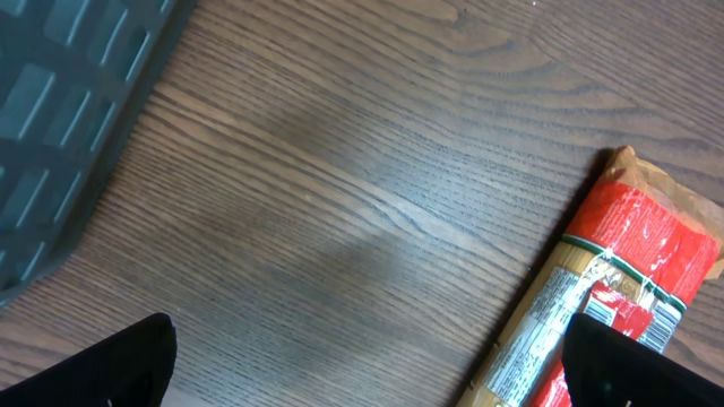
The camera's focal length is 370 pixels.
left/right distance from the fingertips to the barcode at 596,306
right by 5.1 in
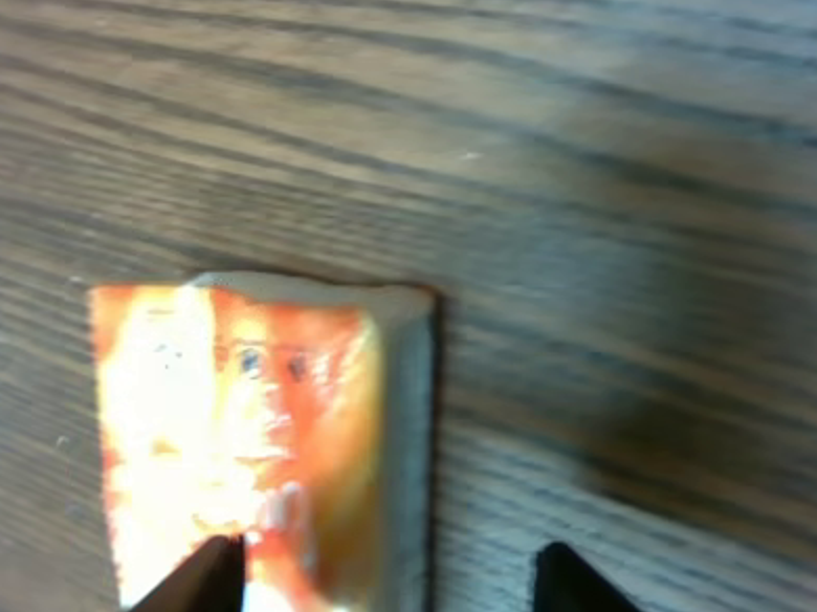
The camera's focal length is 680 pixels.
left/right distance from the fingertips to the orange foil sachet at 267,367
left by 0.7 in
